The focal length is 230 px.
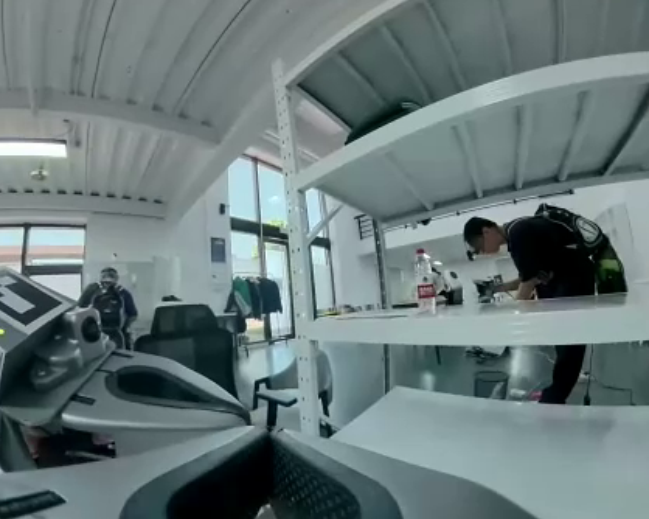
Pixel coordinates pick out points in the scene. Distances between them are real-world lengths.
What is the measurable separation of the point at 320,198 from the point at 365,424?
6.793 meters

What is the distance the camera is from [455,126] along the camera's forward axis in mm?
495

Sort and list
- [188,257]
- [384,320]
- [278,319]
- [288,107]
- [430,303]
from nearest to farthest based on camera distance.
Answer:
[384,320] → [288,107] → [430,303] → [188,257] → [278,319]

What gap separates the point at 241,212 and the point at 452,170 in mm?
4427

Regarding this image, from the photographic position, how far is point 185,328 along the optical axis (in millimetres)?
999

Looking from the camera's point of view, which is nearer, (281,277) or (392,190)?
(392,190)

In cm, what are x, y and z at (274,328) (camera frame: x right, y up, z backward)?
(-106.0, -147.4, -476.8)

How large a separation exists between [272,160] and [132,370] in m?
5.909

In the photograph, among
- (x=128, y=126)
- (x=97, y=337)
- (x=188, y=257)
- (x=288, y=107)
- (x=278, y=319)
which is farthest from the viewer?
(x=278, y=319)

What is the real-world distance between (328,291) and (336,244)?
139.6 cm

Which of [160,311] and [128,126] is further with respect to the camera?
[128,126]

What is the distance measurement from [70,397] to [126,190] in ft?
12.281

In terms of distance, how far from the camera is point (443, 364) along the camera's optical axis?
8.532ft

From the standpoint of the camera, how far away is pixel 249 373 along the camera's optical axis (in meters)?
2.912

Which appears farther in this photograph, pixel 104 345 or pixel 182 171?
pixel 182 171

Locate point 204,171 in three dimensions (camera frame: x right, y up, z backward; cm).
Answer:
(-125.6, 100.4, -231.5)

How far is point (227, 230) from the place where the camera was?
161.84 inches

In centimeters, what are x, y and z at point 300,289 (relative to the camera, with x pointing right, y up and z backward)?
(-6.3, -8.1, -62.5)

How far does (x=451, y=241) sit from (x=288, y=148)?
19.578ft

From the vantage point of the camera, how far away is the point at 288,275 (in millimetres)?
5199

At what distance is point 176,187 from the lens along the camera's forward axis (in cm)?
288.0

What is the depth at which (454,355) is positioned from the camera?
2.876 m

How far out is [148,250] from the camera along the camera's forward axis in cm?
292.4
